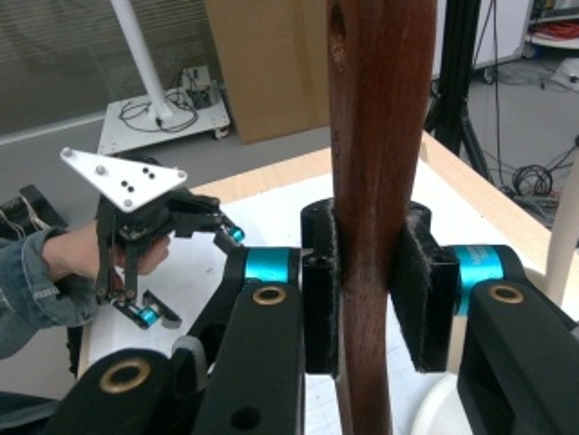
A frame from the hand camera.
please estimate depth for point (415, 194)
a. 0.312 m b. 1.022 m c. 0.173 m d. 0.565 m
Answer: d
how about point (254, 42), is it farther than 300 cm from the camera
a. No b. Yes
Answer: a
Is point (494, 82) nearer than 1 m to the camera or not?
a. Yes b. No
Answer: b
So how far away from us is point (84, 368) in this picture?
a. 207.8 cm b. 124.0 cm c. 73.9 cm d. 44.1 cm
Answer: d
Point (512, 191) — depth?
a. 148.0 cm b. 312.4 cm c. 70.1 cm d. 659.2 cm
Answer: a
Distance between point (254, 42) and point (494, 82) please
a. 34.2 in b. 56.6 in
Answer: b
